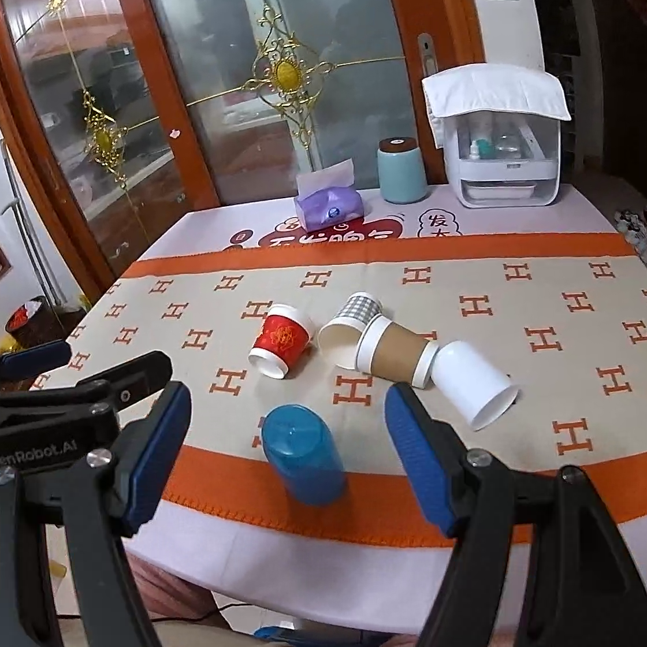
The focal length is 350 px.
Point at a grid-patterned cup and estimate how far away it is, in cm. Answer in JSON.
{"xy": [348, 328], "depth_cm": 39.4}
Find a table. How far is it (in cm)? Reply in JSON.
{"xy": [401, 543], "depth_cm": 24.5}
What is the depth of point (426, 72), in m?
0.644
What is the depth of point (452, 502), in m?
0.065
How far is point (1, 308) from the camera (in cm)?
128.2
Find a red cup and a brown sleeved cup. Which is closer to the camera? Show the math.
Red cup: at (280, 341), depth ≈ 42.4 cm
Brown sleeved cup: at (397, 352), depth ≈ 36.2 cm
Comparison: 36.2 < 42.4
Closer: brown sleeved cup
